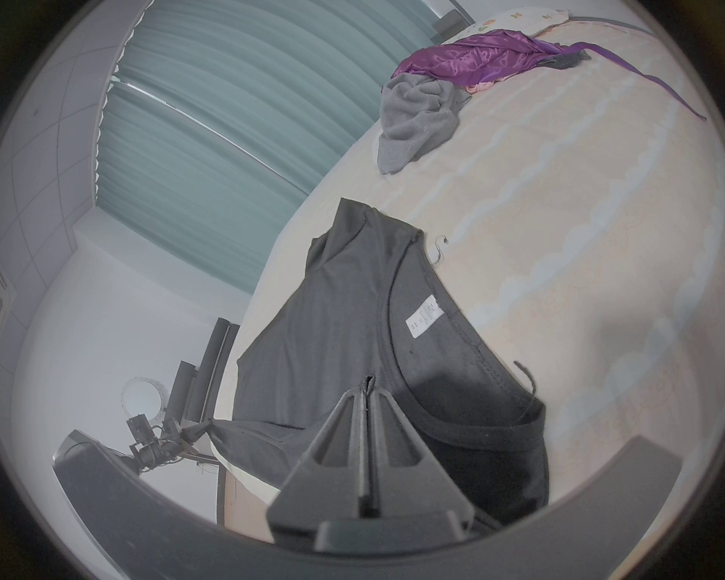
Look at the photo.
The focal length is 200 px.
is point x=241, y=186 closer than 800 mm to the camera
nope
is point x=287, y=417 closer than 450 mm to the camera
yep
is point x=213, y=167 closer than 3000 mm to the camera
yep
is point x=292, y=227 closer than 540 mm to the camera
nope
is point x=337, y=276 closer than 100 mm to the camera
nope
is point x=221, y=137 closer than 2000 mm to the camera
yep
